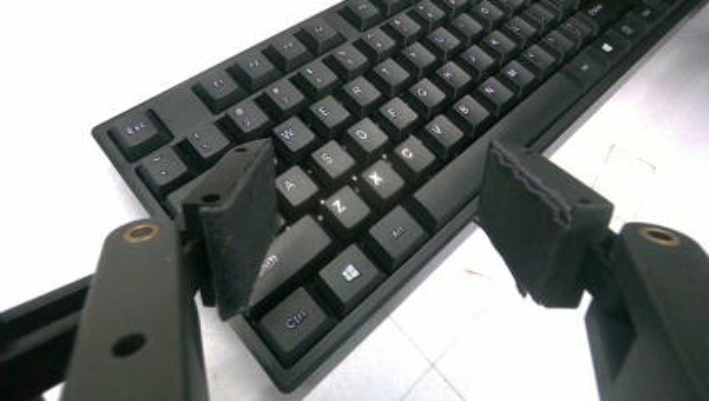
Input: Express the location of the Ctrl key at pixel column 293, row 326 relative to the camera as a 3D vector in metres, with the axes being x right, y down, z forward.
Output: -0.020, 0.041, 0.118
